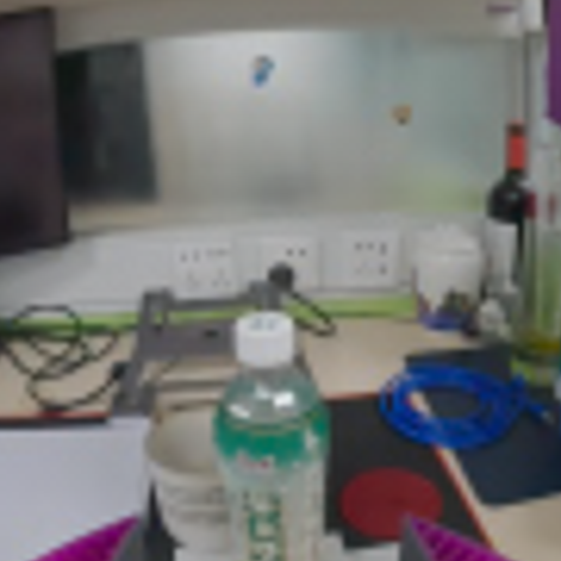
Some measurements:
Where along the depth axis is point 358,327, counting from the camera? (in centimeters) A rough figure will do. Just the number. 76
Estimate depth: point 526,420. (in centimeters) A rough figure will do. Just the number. 52
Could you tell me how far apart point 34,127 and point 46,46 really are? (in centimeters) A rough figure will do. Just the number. 10
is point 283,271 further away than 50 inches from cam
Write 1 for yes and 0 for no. 0
